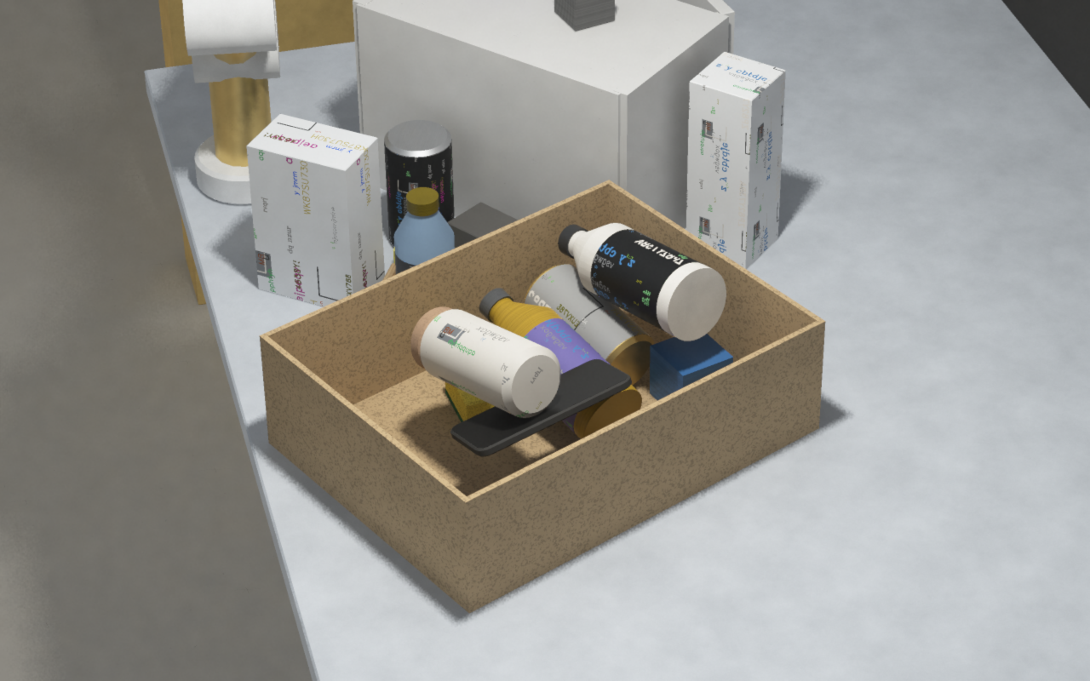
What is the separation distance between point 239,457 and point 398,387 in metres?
1.480

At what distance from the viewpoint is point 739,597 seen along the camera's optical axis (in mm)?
2353

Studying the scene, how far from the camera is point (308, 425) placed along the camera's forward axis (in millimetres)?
2450

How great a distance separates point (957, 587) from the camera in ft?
7.743

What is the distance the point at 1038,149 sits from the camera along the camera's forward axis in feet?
9.586

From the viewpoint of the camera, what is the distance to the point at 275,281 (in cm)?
271.2

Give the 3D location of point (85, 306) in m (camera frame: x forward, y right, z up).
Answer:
(4.346, -0.715, 0.054)

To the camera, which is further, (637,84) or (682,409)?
(637,84)

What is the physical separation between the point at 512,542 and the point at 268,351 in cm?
29.6

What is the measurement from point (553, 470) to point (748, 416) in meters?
0.226

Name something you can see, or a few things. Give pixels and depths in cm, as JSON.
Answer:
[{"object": "can", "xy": [417, 167], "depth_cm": 270.8}, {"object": "jar", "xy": [486, 361], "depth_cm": 237.6}]

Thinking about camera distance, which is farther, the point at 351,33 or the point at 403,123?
the point at 351,33

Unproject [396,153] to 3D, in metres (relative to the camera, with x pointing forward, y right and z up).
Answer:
(2.707, -0.144, 0.181)

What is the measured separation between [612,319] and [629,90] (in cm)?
22.5

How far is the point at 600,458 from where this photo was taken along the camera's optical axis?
2356 mm

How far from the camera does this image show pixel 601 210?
2666 millimetres

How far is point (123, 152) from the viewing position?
4709mm

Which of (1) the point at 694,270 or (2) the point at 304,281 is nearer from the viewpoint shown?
(1) the point at 694,270
